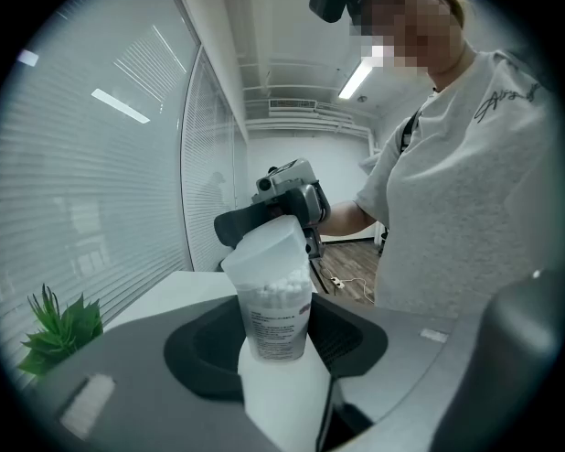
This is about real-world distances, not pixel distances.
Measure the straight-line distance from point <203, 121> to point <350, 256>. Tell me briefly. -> Somewhere around 9.9 feet.
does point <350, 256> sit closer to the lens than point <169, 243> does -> No
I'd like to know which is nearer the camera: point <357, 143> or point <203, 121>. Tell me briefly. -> Looks like point <203, 121>.
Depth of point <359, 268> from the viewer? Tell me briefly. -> About 7.0 feet.
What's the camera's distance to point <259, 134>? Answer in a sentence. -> Its depth is about 8.7 feet.
